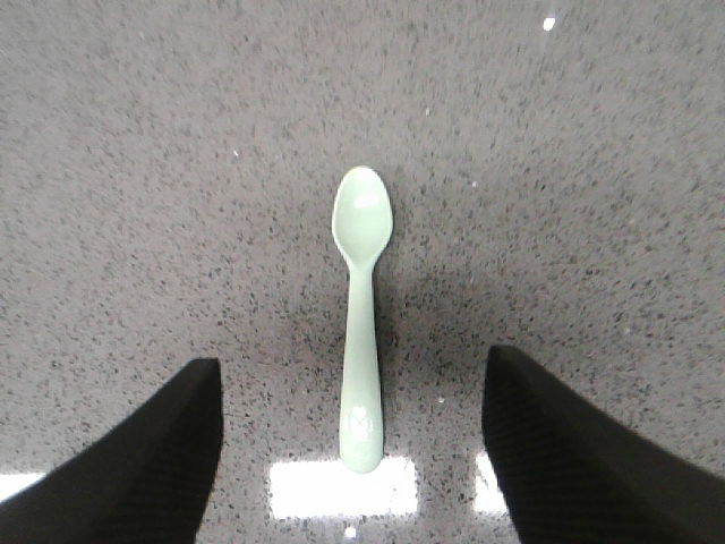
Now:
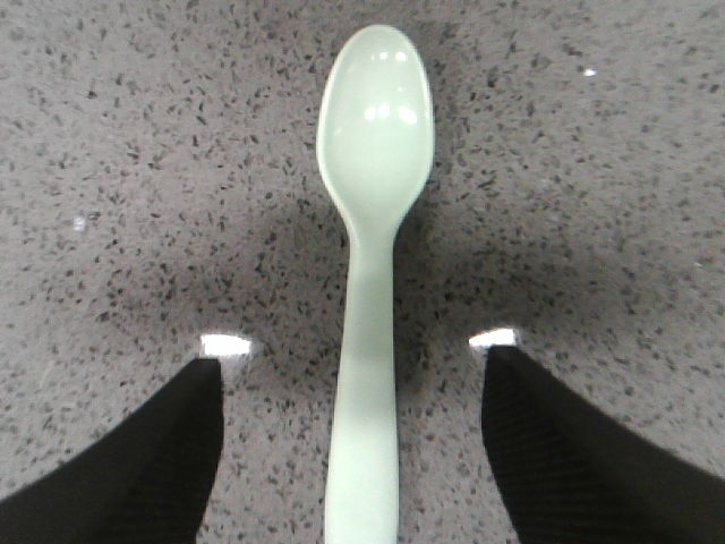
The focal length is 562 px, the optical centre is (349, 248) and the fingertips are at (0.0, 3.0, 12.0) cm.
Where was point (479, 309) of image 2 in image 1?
[425, 311]
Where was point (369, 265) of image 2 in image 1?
[359, 280]
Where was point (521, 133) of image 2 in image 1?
[440, 216]
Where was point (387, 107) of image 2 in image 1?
[367, 202]
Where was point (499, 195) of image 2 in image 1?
[431, 248]
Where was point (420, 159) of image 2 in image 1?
[385, 226]
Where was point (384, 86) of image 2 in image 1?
[364, 193]
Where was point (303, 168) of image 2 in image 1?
[326, 240]
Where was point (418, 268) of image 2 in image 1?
[389, 289]
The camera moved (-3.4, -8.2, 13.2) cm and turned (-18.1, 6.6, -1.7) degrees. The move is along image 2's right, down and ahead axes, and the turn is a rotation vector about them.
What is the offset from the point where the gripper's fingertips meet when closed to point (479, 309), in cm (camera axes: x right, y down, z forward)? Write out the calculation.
Match in image 1: (425, 311)
Lens distortion: small
Corrected for the turn = (425, 311) rotated by (18.1, -6.6, 1.7) degrees = (361, 133)
Disparity in y = 133 - 309 = -176 px
Pixels from centre = 133 - 248 = -115 px
Depth = (focal length * move down - pixels from centre * move ahead) / disparity = (562 * (-8.2) - (-115) * 13.2) / (-176) = (-4608.4 - (-1518)) / (-176) = -3090.4 / (-176) = 17.6 cm
Right of the camera = (x - centre x) * depth / focal length = (479 - 349) * 17.6 / 562 = 4.1 cm
Down from the camera = (y - centre y) * depth / focal length = (309 - 248) * 17.6 / 562 = 1.9 cm
From the fingertips = (right, down, depth) - fingertips = (4.1, 1.9, 17.6) - (0.0, 3.0, 12.0) = (4.1, -1.1, 5.6) cm
Between the fingers? no
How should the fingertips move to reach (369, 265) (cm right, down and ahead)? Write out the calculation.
Match in image 1: (359, 280)
Lens distortion: small
Corrected for the turn = (359, 280) rotated by (18.1, -6.6, 1.7) degrees = (295, 98)
Disparity in y = 98 - 265 = -167 px
Pixels from centre = 98 - 248 = -150 px
Depth = (focal length * move down - pixels from centre * move ahead) / disparity = (562 * (-8.2) - (-150) * 13.2) / (-167) = (-4608.4 - (-1980)) / (-167) = -2628.4 / (-167) = 15.7 cm
Right of the camera = (x - centre x) * depth / focal length = (369 - 349) * 15.7 / 562 = 0.6 cm
Down from the camera = (y - centre y) * depth / focal length = (265 - 248) * 15.7 / 562 = 0.5 cm
From the fingertips = (right, down, depth) - fingertips = (0.6, 0.5, 15.7) - (0.0, 3.0, 12.0) = (0.6, -2.5, 3.7) cm
Between the fingers? no
